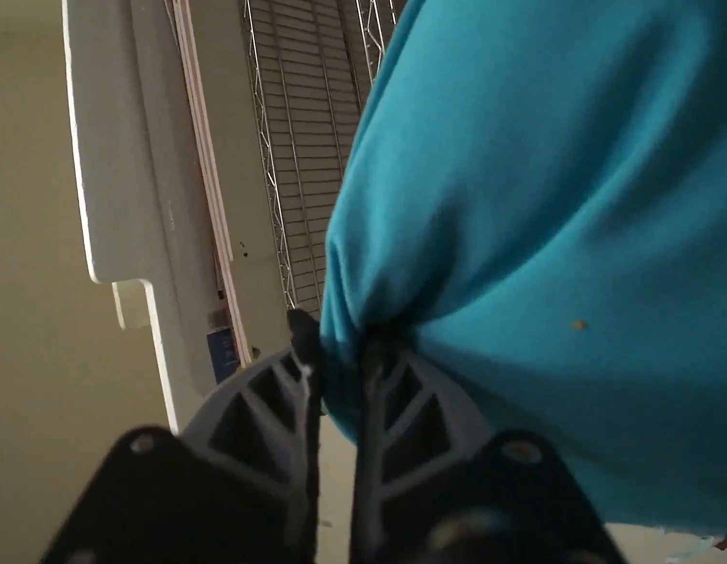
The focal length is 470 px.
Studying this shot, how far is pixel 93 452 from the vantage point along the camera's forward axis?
1.603 m

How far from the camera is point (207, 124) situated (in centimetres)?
61.3

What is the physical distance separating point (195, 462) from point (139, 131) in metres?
0.657

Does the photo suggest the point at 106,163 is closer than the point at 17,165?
Yes

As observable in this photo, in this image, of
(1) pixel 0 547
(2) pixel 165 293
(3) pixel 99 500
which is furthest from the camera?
(1) pixel 0 547

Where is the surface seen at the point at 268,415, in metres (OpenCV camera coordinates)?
(-0.019, 0.027, 0.094)

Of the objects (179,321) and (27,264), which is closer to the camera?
(179,321)

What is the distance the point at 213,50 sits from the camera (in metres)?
0.615

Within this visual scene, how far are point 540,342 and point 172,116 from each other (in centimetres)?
67.1

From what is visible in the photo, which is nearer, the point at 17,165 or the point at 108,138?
the point at 108,138

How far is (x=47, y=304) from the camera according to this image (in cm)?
149.1

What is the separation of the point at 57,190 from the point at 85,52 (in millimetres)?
1185

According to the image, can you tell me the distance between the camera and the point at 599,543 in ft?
0.213

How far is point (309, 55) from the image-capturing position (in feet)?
2.397

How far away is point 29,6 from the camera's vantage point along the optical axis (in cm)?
133.2

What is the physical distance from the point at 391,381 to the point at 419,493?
0.032m

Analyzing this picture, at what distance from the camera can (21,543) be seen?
4.619ft

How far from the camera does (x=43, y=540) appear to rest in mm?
1459

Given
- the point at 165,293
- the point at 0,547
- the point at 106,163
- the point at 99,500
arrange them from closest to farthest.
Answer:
the point at 99,500 → the point at 106,163 → the point at 165,293 → the point at 0,547

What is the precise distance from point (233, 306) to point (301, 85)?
0.367 meters

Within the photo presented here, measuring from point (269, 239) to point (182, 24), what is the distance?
33.3cm

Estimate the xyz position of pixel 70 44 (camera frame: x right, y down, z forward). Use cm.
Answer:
(-39.0, -31.1, 54.0)

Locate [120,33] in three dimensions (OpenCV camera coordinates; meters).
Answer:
(-0.349, -0.354, 0.597)
